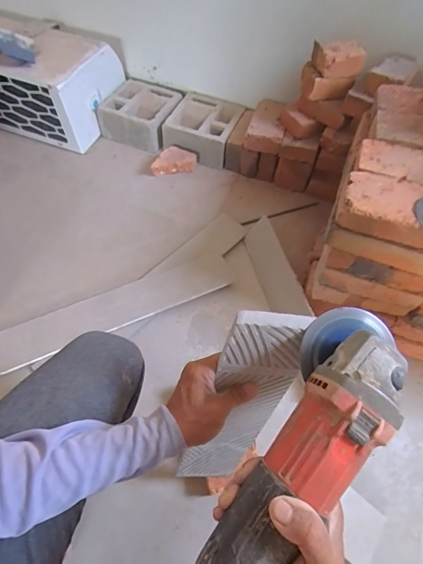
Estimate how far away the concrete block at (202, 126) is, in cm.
111.7
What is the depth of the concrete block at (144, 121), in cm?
115.0
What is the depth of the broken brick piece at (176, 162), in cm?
106.7
